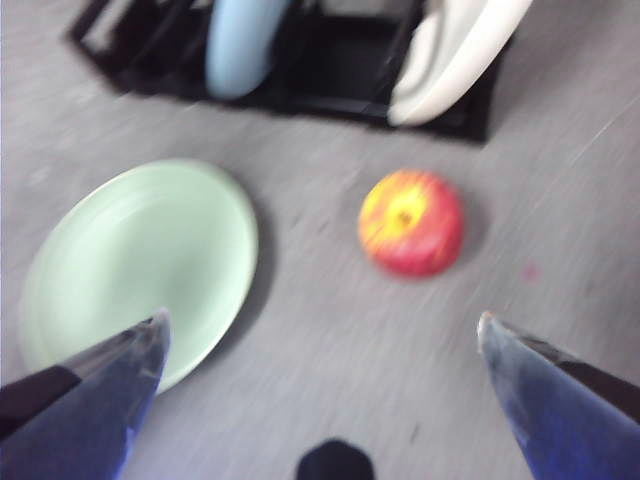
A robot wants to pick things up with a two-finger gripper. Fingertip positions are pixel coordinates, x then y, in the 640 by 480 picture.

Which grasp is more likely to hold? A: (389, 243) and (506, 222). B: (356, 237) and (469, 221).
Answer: B

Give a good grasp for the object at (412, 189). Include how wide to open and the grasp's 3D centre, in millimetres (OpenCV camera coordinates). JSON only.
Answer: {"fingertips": [[349, 241], [477, 221]], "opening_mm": 88, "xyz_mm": [58, -5, 312]}

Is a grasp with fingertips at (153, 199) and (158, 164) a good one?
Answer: Yes

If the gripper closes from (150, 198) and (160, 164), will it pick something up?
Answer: Yes

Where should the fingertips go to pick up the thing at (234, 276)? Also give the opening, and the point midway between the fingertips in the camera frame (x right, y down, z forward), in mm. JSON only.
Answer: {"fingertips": [[145, 206], [167, 157]], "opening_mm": 54, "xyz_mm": [-161, -54, 424]}

